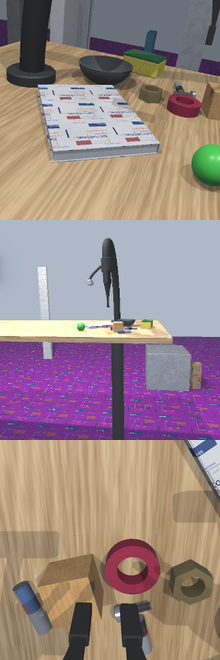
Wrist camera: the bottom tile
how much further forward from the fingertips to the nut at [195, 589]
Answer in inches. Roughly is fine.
Around 5 in to go.
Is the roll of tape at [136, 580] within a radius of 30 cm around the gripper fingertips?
Yes
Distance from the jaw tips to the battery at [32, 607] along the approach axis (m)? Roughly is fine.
That'd be 0.11 m.
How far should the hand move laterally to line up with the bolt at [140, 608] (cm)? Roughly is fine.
Roughly 4 cm to the right for the bolt at [140, 608].
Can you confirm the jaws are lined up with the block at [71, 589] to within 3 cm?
No
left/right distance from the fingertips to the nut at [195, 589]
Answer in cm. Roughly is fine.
Roughly 9 cm to the right.
